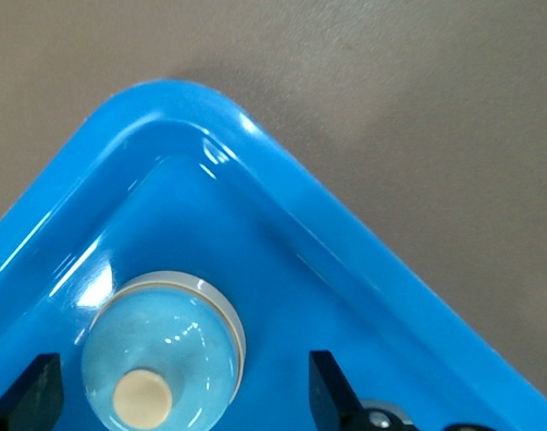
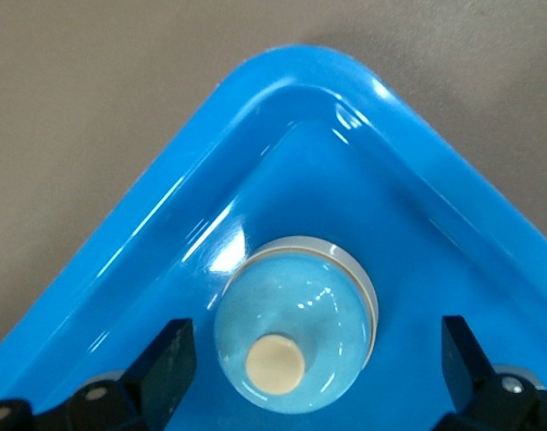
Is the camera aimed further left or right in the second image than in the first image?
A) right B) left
B

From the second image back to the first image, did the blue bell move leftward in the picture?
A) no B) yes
B

